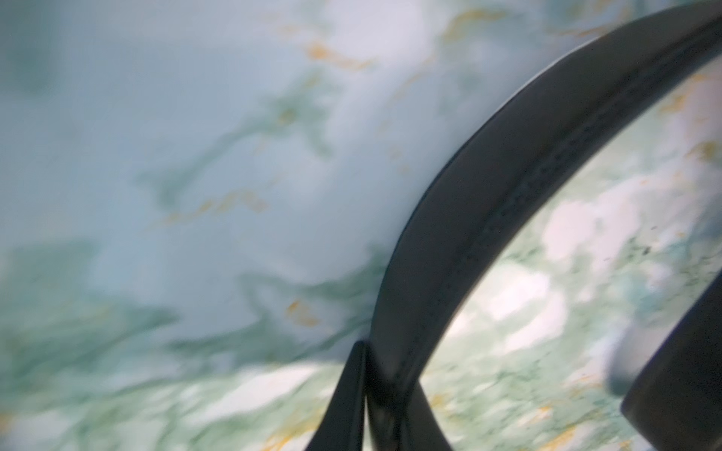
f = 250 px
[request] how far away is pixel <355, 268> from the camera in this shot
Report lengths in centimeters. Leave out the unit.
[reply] 8.3
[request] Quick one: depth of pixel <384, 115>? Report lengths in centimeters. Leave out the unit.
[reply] 6.9
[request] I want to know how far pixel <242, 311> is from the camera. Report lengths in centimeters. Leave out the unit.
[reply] 7.7
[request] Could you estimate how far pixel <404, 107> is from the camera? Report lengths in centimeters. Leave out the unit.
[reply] 7.0
